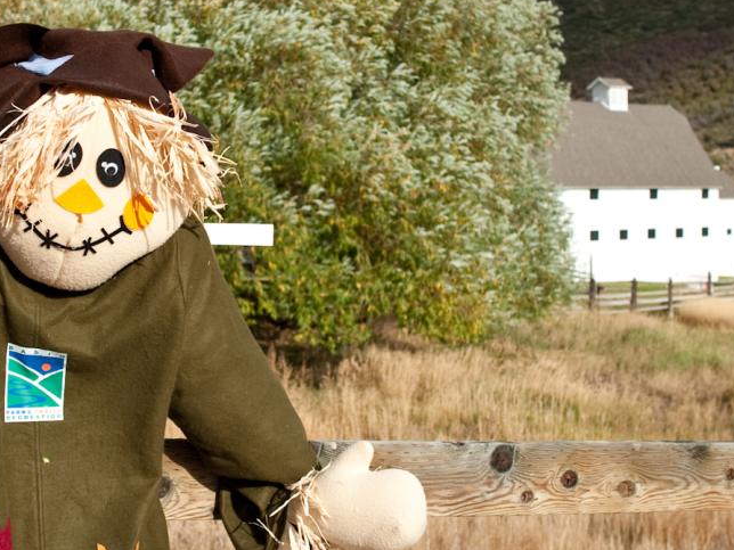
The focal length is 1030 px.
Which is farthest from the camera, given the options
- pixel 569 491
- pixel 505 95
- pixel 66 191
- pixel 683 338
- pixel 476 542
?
pixel 683 338

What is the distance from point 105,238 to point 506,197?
12360mm

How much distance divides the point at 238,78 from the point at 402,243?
2.27m

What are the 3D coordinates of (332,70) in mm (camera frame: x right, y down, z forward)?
(-350, -1974, 9863)

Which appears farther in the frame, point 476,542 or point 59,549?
point 476,542

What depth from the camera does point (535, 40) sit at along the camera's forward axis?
15.8 m

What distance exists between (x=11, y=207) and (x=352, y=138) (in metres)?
8.20

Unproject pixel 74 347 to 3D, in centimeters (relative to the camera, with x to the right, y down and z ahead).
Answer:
(-51, 13, 175)

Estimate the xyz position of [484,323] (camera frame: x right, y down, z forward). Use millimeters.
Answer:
(1202, 506, 11089)

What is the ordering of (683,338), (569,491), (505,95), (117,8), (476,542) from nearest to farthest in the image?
1. (569,491)
2. (476,542)
3. (117,8)
4. (505,95)
5. (683,338)

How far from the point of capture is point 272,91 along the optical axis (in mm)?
9638

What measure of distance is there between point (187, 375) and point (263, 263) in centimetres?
790

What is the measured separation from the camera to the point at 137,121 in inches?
71.1

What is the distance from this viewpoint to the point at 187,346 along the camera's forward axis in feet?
6.21

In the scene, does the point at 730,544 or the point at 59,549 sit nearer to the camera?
the point at 59,549

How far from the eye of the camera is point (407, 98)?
11.4m

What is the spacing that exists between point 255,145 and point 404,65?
2416 mm

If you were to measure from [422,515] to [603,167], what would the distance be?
36.5m

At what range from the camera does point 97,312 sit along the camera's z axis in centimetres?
179

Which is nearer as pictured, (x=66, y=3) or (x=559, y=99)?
(x=66, y=3)

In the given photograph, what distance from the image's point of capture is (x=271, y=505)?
2.07m

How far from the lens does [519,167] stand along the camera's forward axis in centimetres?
1419

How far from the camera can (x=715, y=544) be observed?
6.24 meters
